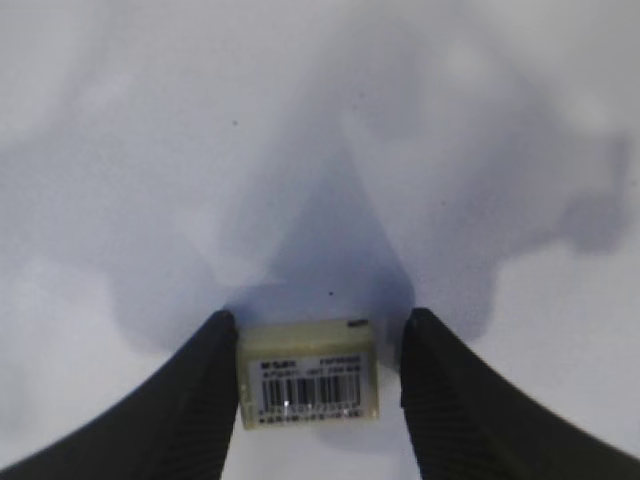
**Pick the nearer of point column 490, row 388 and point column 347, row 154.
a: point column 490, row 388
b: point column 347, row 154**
a

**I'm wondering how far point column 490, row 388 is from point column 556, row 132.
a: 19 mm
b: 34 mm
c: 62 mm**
c

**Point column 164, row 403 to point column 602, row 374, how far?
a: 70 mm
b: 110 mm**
b

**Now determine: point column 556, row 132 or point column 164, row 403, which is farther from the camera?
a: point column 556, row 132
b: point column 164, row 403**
a

